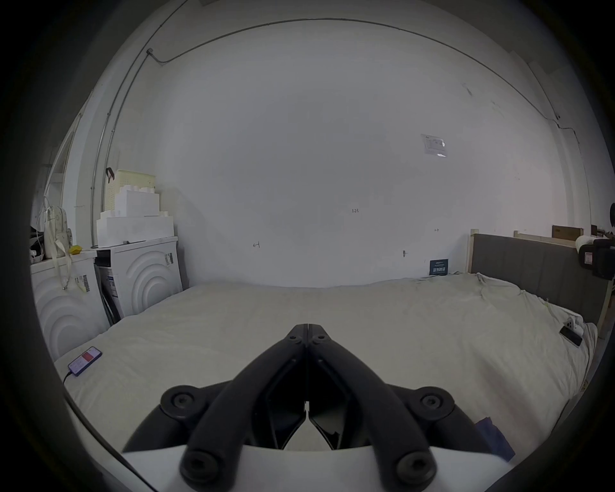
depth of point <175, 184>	115.7cm
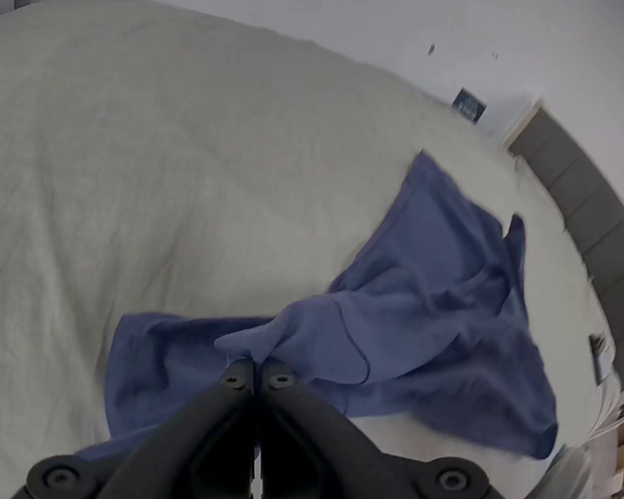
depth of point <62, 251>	14.6cm
